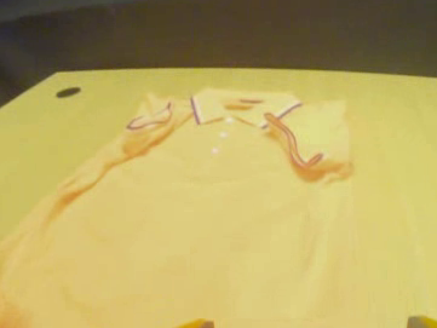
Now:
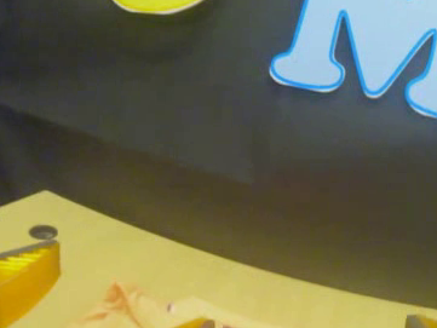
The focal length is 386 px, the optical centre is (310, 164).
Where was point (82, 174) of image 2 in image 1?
[85, 45]
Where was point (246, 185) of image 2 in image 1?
[231, 2]
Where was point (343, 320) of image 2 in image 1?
[336, 85]
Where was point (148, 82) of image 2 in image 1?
out of view
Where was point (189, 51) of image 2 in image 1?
out of view
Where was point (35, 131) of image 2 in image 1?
[37, 26]
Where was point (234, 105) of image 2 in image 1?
out of view
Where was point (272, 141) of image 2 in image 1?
out of view
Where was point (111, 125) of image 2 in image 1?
out of view
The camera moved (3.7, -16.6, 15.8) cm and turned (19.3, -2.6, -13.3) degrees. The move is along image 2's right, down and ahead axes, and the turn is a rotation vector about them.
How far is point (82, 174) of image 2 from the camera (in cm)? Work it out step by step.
Same point in image 1: (85, 45)
Lens distortion: too large to triangulate
Estimated depth: about 63.8 cm
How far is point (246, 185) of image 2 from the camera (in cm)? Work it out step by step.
Same point in image 1: (231, 2)
Lens distortion: too large to triangulate
Estimated depth: about 57.9 cm
